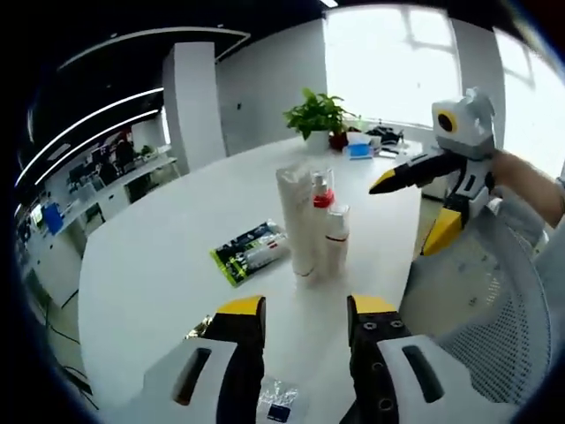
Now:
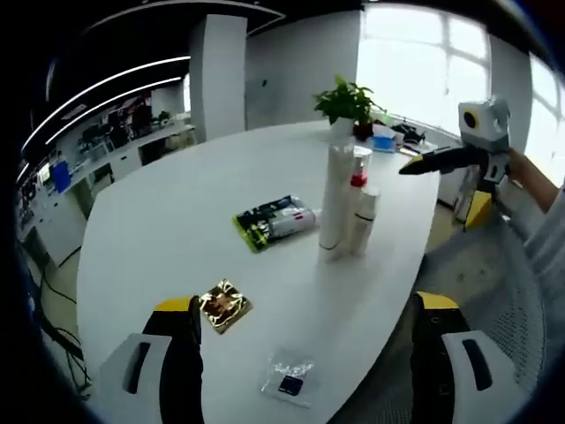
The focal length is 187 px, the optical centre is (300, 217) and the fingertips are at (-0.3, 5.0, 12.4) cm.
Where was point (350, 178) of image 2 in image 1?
[312, 201]
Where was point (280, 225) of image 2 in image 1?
[254, 257]
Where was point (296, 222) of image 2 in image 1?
[271, 251]
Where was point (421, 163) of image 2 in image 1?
[393, 179]
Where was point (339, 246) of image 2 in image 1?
[315, 271]
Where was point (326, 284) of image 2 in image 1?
[306, 312]
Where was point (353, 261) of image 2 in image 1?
[333, 285]
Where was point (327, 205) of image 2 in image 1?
[291, 233]
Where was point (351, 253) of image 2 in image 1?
[330, 277]
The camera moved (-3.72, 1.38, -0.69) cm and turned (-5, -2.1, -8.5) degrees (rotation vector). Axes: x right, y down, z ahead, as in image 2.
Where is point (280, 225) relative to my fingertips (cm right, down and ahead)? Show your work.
In image 1: (254, 257)
Lens distortion: small
Corrected for the turn = (254, 257) rotated by (5, 2.1, 8.5) degrees = (258, 233)
Shift in x = 258 - 280 = -22 px
Pixels from centre = 258 - 300 = -42 px
Depth = (focal length * move right - pixels from centre * move ahead) / shift = (187 * (-3.72) - (-42) * (-0.69)) / (-22) = (-695.64 - 28.98) / (-22) = -724.62 / (-22) = 32.9 cm
Right of the camera: about -3.7 cm
Down from the camera: about 1.5 cm
Offset = (right, down, depth) - fingertips = (-3.7, 1.5, 32.9) - (-0.3, 5.0, 12.4) = (-3.4, -3.5, 20.5) cm
Between the fingers? no
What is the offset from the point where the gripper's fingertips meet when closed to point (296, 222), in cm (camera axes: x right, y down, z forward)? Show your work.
In image 1: (271, 251)
Lens distortion: small
Corrected for the turn = (271, 251) rotated by (5, 2.1, 8.5) degrees = (275, 230)
Shift in x = 275 - 296 = -21 px
Pixels from centre = 275 - 300 = -25 px
Depth = (focal length * move right - pixels from centre * move ahead) / shift = (187 * (-3.72) - (-25) * (-0.69)) / (-21) = (-695.64 - 17.25) / (-21) = -712.89 / (-21) = 33.9 cm
Right of the camera = (x - centre x) * depth / focal length = (296 - 300) * 33.9 / 187 = -0.7 cm
Down from the camera = (y - centre y) * depth / focal length = (222 - 217) * 33.9 / 187 = 0.9 cm
Offset = (right, down, depth) - fingertips = (-0.7, 0.9, 33.9) - (-0.3, 5.0, 12.4) = (-0.4, -4.1, 21.5) cm
Between the fingers? no
